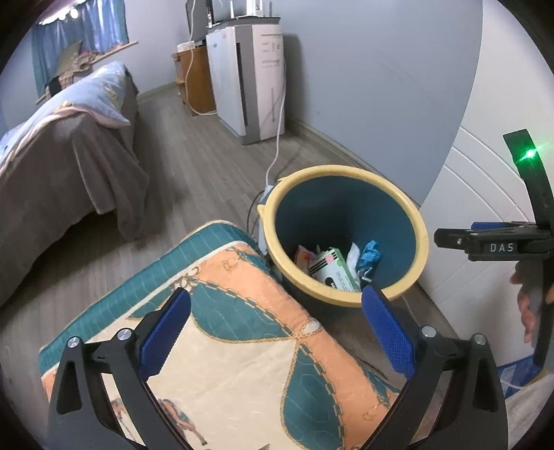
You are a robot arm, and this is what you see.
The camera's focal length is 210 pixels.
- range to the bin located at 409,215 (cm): 31.4
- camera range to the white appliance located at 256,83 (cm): 73.7
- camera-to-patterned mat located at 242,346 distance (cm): 21.9
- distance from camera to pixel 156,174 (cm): 84.2
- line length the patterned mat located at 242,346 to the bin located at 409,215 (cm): 32.3
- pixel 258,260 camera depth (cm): 30.0
